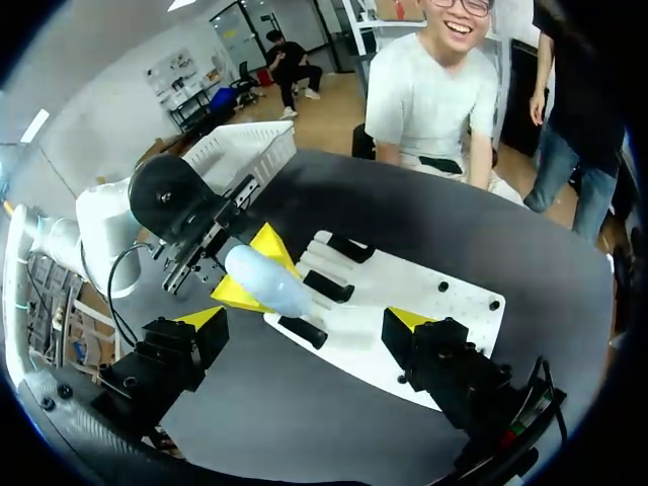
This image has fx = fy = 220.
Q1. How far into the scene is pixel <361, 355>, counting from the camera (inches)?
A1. around 8.5 in

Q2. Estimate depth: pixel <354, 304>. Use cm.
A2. around 25.3 cm

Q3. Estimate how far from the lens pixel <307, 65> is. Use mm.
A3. around 2170 mm

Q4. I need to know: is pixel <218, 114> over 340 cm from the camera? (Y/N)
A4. N

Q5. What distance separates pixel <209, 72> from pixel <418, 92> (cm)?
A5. around 433.8 cm

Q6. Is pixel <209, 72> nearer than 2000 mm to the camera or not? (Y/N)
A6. N

